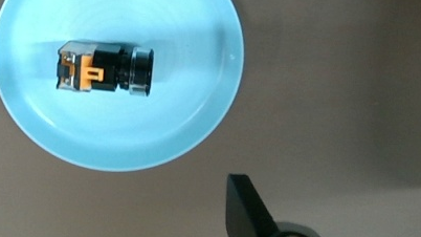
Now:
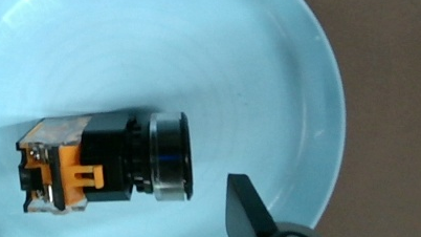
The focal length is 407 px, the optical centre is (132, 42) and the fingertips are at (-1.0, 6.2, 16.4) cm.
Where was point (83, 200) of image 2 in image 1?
[89, 87]
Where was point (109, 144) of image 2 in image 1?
[109, 59]
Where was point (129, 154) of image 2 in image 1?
[119, 66]
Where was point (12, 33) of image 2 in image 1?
out of view
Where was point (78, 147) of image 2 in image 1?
[91, 57]
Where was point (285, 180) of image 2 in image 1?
[204, 101]
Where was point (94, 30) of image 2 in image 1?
out of view
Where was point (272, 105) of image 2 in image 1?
[205, 55]
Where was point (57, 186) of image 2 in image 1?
[76, 76]
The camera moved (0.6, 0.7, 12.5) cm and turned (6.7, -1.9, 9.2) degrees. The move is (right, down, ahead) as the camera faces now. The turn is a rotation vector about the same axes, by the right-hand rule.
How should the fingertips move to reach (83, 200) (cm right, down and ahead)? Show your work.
Match in image 1: (89, 87)
Lens distortion: small
With the camera's turn undone = (89, 87) rotated by (-6.7, 1.9, -9.2) degrees = (114, 141)
Parallax in y = 141 − 200 = -59 px
Pixels from centre = 141 − 42 = 99 px
Depth = (focal length × move down − pixels from centre × move ahead) / parallax = (407 × 0.7 − 99 × 12.5) / (-59) = (284.9 − 1237.5) / (-59) = -952.6 / (-59) = 16.1 cm
Right of the camera = (x − centre x) × depth / focal length = (83 − 132) × 16.1 / 407 = -1.9 cm
Down from the camera = (y − centre y) × depth / focal length = (200 − 42) × 16.1 / 407 = 6.3 cm
From the fingertips = (right, down, depth) − fingertips = (-1.9, 6.3, 16.1) − (-1.0, 6.2, 16.4) = (-0.9, 0.1, -0.3) cm
Is that point where the fingertips would close? yes
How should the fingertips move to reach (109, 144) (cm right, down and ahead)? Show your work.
Match in image 1: (109, 59)
Lens distortion: small
With the camera's turn undone = (109, 59) rotated by (-6.7, 1.9, -9.2) degrees = (129, 109)
Parallax in y = 109 − 144 = -35 px
Pixels from centre = 109 − 42 = 67 px
Depth = (focal length × move down − pixels from centre × move ahead) / parallax = (407 × 0.7 − 67 × 12.5) / (-35) = (284.9 − 837.5) / (-35) = -552.6 / (-35) = 15.8 cm
Right of the camera = (x − centre x) × depth / focal length = (109 − 132) × 15.8 / 407 = -0.9 cm
Down from the camera = (y − centre y) × depth / focal length = (144 − 42) × 15.8 / 407 = 4.0 cm
From the fingertips = (right, down, depth) − fingertips = (-0.9, 4.0, 15.8) − (-1.0, 6.2, 16.4) = (0.1, -2.2, -0.6) cm
Is that point where the fingertips would close? no
